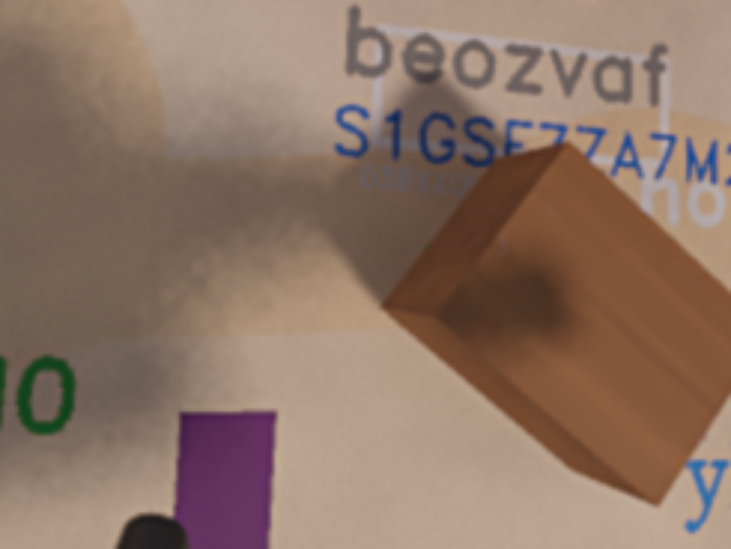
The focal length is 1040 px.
- I'd like the distance from the camera to pixel <559, 481>. Roughly is fine.
- roughly 194 millimeters
- depth from camera for the block near <580, 320>
Roughly is fine.
- roughly 161 millimeters
- Calculate the distance from the block near <580, 320> to pixel <559, 481>. Roughly is fine.
- roughly 45 millimeters
- What's the distance from my viewpoint to pixel <186, 353>? Roughly is fine.
- roughly 175 millimeters
- Work out how far pixel <481, 431> is from the camera's viewpoint. Roughly is fine.
- roughly 189 millimeters
- Please report the distance between the lens and pixel <141, 159>. Roughly is fine.
- roughly 173 millimeters
- Taking depth into account, what's the distance between pixel <481, 431> and pixel <186, 353>? Roughly is fine.
- roughly 54 millimeters
- How far is pixel <287, 55> from where the picture was taken? Roughly is fine.
- roughly 179 millimeters
